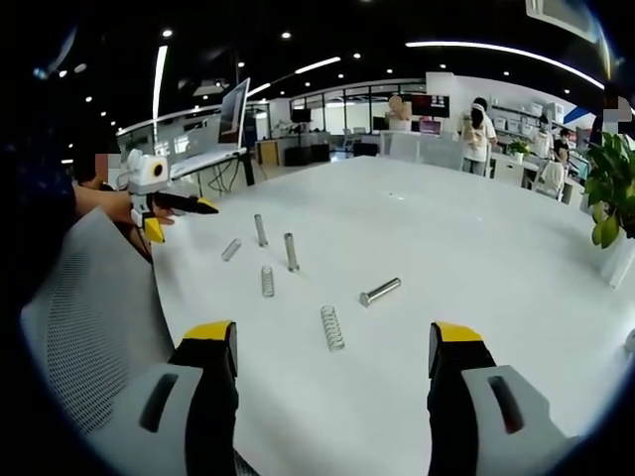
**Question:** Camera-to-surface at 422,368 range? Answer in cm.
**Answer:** 15 centimetres

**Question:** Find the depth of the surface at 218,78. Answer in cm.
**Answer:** 359 centimetres

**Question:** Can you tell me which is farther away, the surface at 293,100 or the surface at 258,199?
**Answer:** the surface at 293,100

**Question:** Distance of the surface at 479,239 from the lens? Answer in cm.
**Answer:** 34 centimetres

